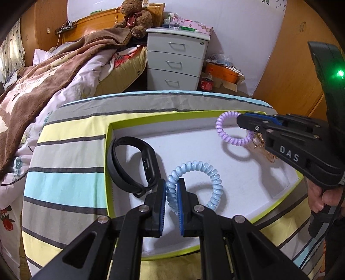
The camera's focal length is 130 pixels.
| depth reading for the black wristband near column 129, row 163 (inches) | 6.1 |
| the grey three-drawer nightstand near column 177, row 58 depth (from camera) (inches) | 28.3 |
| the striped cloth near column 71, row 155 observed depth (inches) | 6.0 |
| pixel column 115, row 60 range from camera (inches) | 23.5 |
